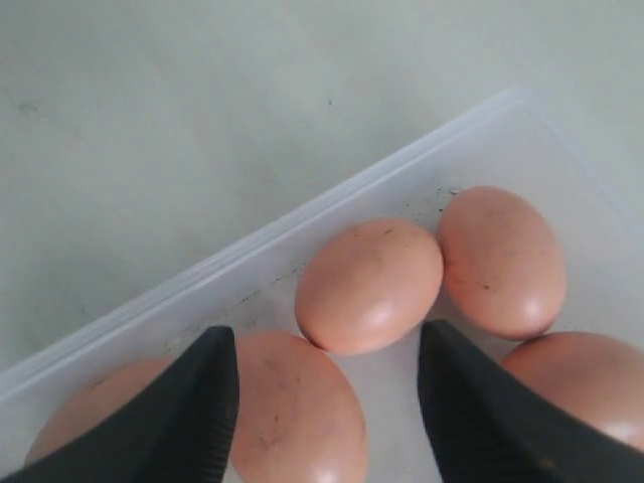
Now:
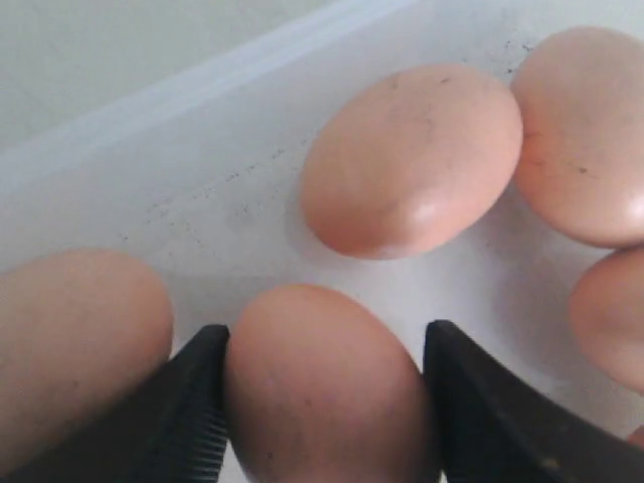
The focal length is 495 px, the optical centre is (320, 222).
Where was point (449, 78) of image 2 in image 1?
[388, 230]
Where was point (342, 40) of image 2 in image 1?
[320, 194]
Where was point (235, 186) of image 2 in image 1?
[246, 306]
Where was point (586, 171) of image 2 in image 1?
[489, 287]
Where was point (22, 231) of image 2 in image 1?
[94, 351]
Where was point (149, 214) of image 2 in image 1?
[184, 332]
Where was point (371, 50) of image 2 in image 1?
[341, 199]
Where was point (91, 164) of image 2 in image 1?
[142, 298]
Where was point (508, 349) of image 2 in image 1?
hidden
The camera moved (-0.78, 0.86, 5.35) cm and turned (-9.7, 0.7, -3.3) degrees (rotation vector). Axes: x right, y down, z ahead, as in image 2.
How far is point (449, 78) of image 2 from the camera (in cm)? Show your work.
Match in image 1: (388, 230)
Lens distortion: small
With the camera's turn undone = (388, 230) rotated by (9.7, -0.7, 3.3) degrees = (384, 149)
Parallax in y = 149 - 78 = 71 px
Pixels from centre = 149 - 222 = -73 px
Depth = (focal length × move down - pixels from centre × move ahead) / parallax = (495 × 0.86 - (-73) × 5.35) / 71 = (425.7 - (-390.55)) / 71 = 816.25 / 71 = 11.5 cm
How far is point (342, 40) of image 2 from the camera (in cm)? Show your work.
Match in image 1: (320, 194)
Lens distortion: small
With the camera's turn undone = (320, 194) rotated by (9.7, -0.7, 3.3) degrees = (318, 108)
Parallax in y = 108 - 40 = 68 px
Pixels from centre = 108 - 222 = -114 px
Depth = (focal length × move down - pixels from centre × move ahead) / parallax = (495 × 0.86 - (-114) × 5.35) / 68 = (425.7 - (-609.9)) / 68 = 1035.6 / 68 = 15.2 cm
